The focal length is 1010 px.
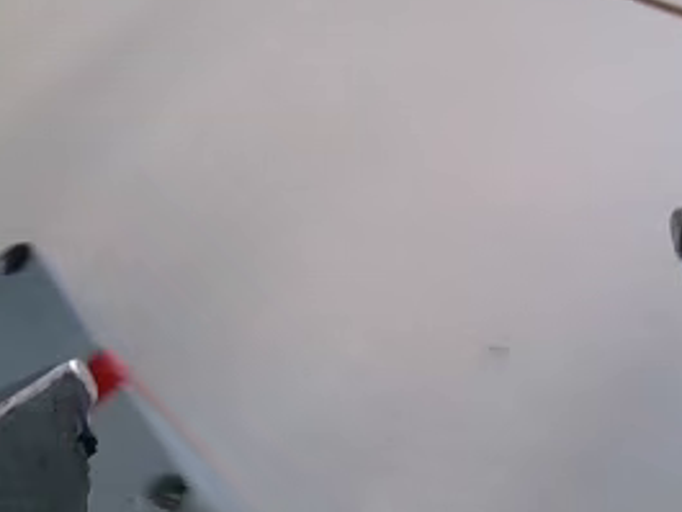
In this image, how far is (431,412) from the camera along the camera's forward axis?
19.6 cm

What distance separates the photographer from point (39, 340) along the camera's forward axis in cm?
18.3

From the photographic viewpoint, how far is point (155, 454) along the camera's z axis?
0.526 ft

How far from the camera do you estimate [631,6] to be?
0.255 meters
